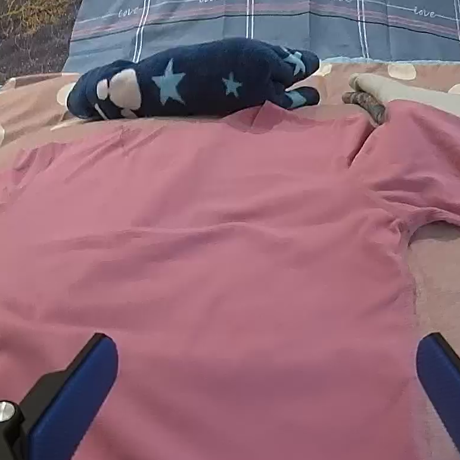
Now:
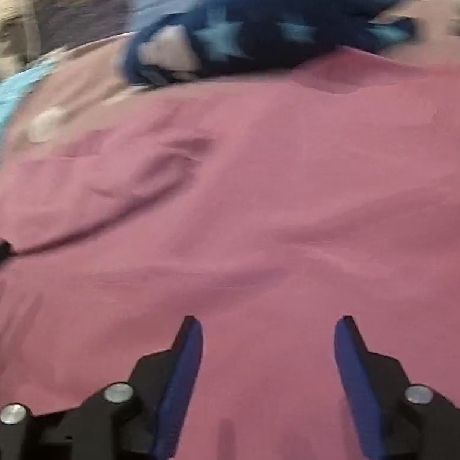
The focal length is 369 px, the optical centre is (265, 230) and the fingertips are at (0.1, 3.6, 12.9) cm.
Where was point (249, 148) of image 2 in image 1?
[188, 166]
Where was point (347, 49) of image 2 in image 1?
[269, 104]
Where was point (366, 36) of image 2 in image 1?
[283, 97]
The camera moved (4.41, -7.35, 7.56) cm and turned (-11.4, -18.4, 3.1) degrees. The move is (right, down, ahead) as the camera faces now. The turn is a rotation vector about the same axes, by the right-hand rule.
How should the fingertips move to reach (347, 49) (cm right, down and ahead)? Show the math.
In image 1: (269, 104)
Lens distortion: too large to triangulate
Depth by eye ≈ 26.6 cm
Right of the camera ≈ 6.6 cm
Down from the camera ≈ -14.6 cm
From the fingertips = (right, down, depth) - fingertips = (6.6, -14.6, 26.6) - (0.1, 3.6, 12.9) = (6.5, -18.2, 13.7) cm
Would closing now pinch that exact spot? no
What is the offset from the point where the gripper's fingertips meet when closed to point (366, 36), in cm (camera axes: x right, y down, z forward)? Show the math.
In image 1: (283, 97)
Lens distortion: too large to triangulate
Depth by eye ≈ 27.6 cm
Right of the camera ≈ 8.7 cm
Down from the camera ≈ -16.7 cm
From the fingertips = (right, down, depth) - fingertips = (8.7, -16.7, 27.6) - (0.1, 3.6, 12.9) = (8.6, -20.3, 14.7) cm
Would closing now pinch that exact spot? no
